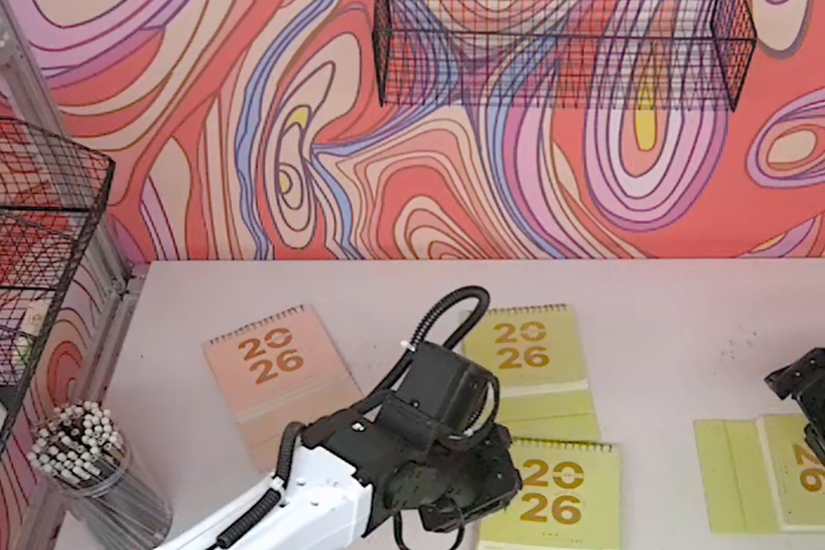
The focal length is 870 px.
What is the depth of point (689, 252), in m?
1.253
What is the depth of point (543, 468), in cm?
97.2
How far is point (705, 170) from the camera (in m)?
1.156
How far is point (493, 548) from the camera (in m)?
0.926
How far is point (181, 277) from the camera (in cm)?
125.3
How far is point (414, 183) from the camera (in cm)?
115.7
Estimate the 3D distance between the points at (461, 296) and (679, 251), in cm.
64.0
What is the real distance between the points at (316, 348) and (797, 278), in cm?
68.1
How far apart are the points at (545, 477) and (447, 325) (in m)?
0.281
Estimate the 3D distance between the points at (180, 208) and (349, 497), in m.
0.758
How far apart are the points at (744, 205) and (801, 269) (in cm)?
14.3
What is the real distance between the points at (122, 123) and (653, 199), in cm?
69.3
